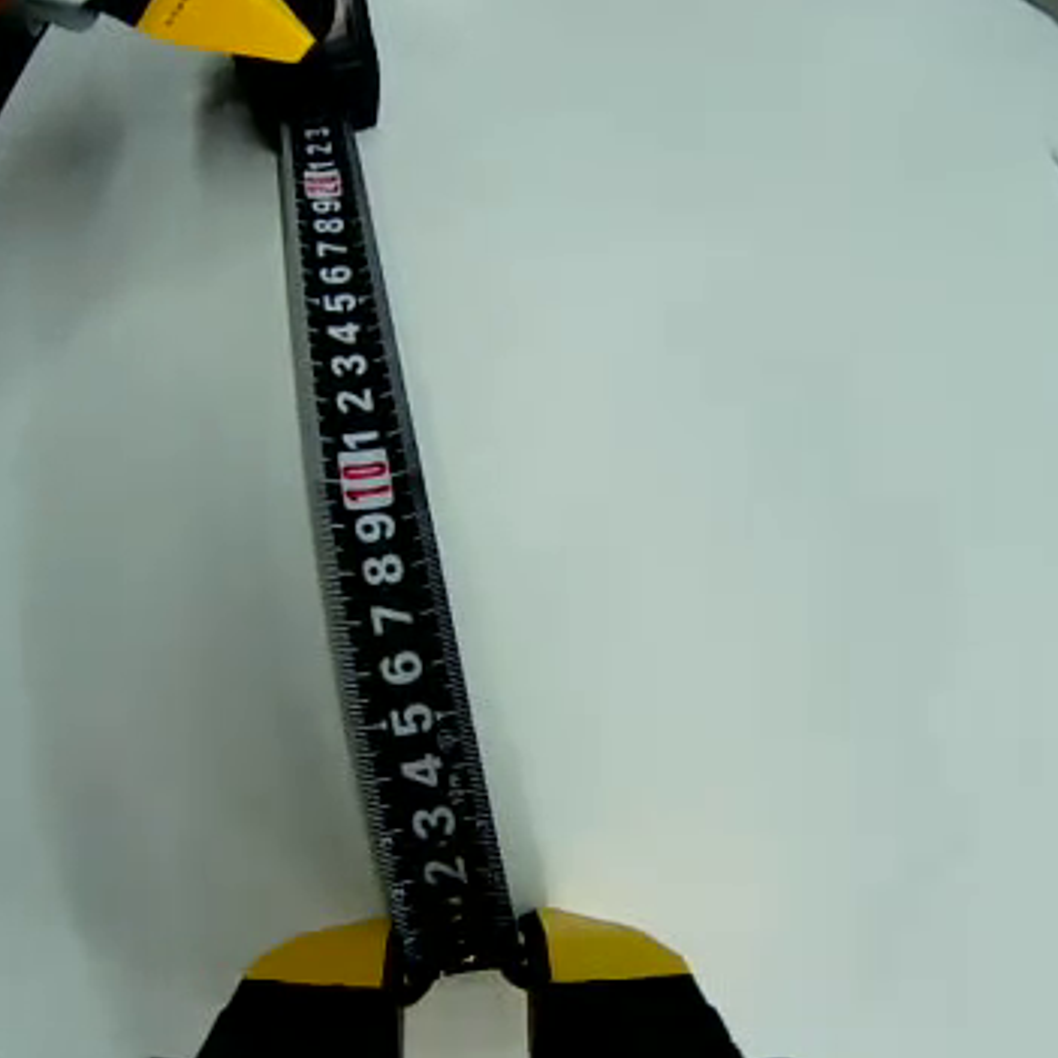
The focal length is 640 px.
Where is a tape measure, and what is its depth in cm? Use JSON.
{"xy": [393, 640], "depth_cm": 12.2}
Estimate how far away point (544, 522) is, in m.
0.142
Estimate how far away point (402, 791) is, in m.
0.115
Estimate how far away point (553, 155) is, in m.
0.161
